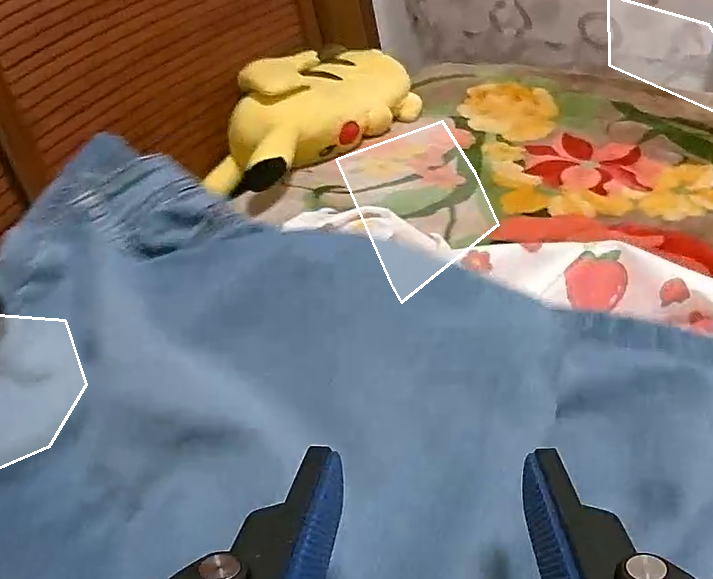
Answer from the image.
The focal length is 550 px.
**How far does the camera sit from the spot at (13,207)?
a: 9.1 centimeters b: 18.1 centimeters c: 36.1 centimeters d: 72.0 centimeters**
d

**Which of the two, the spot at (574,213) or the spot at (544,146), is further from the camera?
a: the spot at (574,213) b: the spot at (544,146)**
b

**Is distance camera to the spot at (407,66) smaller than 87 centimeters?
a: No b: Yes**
a

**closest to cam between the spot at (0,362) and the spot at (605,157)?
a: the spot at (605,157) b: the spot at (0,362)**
b

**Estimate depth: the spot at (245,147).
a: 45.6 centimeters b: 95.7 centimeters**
b

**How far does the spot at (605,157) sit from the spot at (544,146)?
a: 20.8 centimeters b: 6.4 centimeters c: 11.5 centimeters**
c

